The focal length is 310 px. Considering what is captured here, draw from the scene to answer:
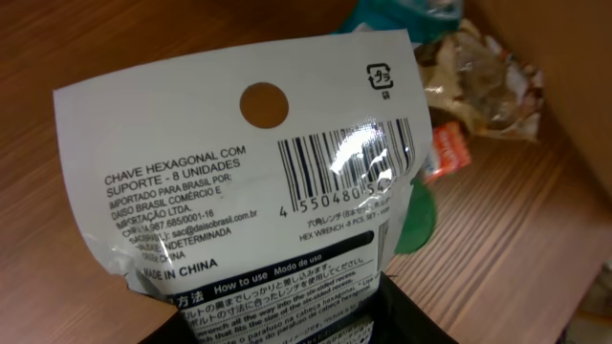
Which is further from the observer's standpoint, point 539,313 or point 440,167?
point 539,313

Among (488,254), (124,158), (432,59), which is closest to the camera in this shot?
(124,158)

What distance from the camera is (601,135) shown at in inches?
15.70

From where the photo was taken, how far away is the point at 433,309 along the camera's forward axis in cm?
35.0

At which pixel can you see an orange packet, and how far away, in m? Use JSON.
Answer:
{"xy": [449, 151], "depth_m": 0.339}

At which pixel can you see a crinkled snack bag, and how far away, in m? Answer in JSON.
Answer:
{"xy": [483, 71], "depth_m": 0.374}

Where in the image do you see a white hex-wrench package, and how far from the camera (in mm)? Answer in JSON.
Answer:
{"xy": [239, 182], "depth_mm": 62}

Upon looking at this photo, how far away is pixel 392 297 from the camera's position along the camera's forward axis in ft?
0.24

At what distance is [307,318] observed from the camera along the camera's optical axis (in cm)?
7.3

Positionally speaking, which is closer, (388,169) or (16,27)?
(388,169)

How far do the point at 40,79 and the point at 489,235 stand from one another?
493 millimetres

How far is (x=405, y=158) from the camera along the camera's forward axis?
0.07 metres

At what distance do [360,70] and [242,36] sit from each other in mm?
277

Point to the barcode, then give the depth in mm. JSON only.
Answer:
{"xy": [349, 167], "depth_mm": 67}

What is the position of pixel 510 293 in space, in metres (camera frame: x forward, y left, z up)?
(0.384, -0.259, -0.153)

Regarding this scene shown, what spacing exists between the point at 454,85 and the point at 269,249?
1.170 ft

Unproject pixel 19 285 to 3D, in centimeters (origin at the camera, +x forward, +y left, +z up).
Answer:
(24.4, 22.5, -9.0)

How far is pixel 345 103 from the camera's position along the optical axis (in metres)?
0.07

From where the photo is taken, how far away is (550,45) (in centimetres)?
37.6

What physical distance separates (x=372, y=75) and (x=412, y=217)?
212 millimetres

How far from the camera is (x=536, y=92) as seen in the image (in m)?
0.39
